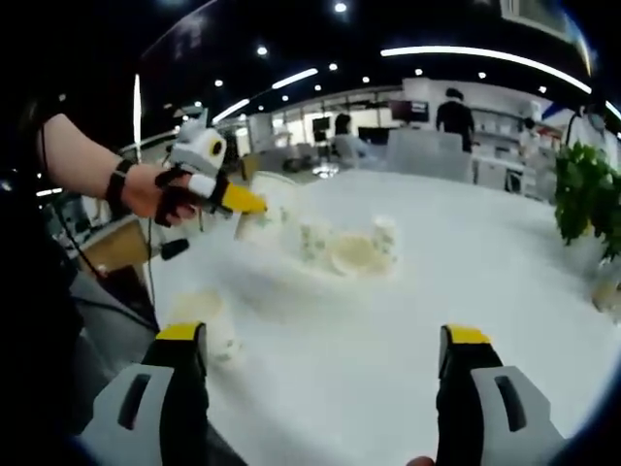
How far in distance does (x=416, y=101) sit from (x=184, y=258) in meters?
3.18

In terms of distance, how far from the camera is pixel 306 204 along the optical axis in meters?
0.71

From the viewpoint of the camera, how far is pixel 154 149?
3.86 meters

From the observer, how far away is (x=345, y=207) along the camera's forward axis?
646 mm

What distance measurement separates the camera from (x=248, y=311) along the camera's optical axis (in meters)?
0.29

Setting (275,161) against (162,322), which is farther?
(275,161)

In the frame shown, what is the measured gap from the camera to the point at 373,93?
439.6 centimetres

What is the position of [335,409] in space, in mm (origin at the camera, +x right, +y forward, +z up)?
(14, 150, -172)

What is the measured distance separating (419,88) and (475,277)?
5.25 metres

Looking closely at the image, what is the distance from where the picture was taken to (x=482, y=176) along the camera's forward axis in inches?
75.30

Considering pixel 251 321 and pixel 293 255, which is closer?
pixel 251 321

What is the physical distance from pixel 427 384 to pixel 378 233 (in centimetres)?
23.3

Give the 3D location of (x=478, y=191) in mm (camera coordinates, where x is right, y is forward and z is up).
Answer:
(709, 711, 199)

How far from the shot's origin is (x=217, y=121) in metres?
4.69

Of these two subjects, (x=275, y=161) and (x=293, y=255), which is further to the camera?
(x=275, y=161)

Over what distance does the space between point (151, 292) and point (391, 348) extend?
1.561 ft

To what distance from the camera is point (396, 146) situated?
41.25 inches
